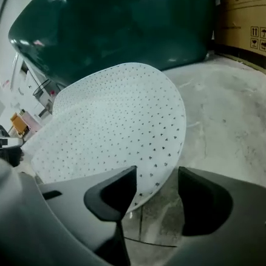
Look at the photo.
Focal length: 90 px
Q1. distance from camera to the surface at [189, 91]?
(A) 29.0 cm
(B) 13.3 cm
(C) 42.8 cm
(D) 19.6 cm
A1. (D) 19.6 cm

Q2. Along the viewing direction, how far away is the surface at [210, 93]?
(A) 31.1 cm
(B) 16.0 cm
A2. (B) 16.0 cm

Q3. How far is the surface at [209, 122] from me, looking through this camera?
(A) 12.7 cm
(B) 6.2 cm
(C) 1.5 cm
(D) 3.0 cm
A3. (A) 12.7 cm

